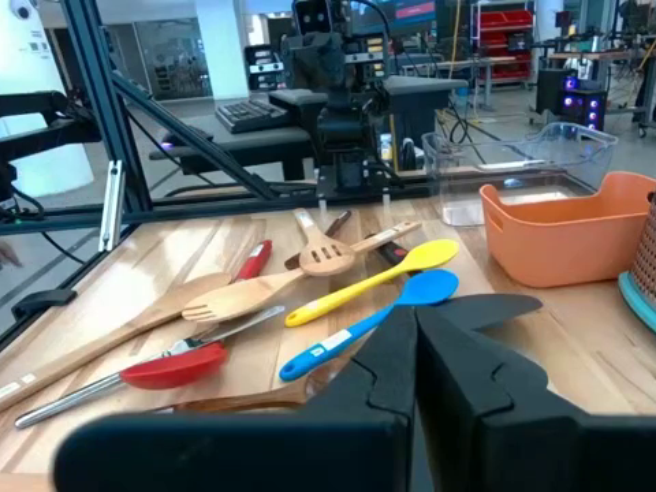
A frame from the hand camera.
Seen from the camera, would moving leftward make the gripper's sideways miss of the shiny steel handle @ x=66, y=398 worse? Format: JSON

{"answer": "no"}

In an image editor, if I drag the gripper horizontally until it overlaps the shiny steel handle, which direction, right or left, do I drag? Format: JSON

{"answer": "left"}

